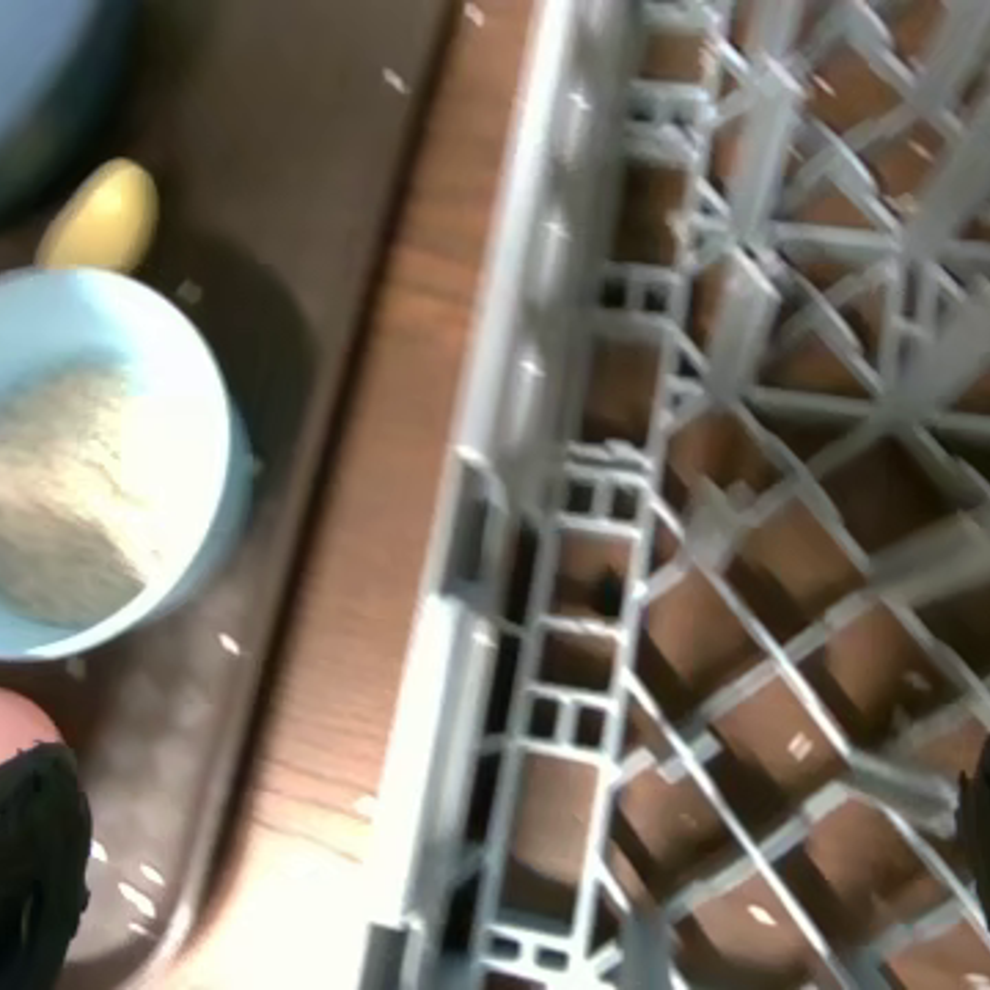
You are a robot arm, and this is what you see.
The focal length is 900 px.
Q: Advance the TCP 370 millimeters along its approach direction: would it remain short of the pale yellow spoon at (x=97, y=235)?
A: no
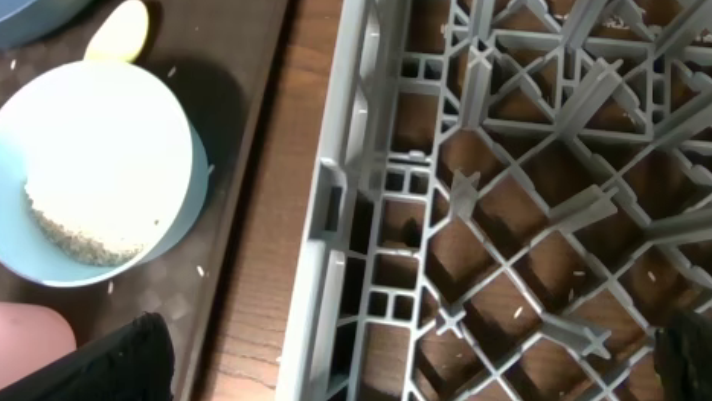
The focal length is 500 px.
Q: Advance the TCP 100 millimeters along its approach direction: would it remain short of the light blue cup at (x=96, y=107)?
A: yes
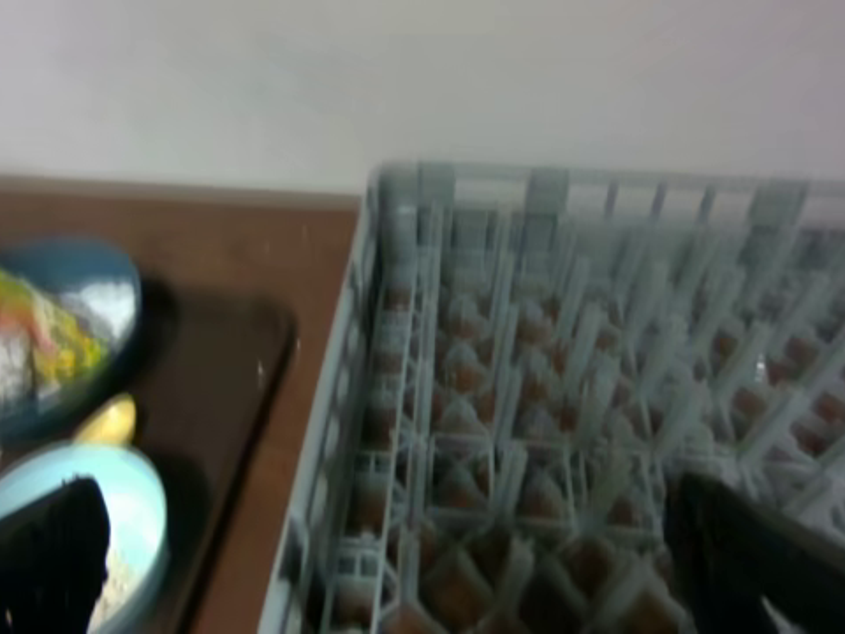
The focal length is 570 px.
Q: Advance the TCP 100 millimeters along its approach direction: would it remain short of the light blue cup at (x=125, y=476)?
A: yes
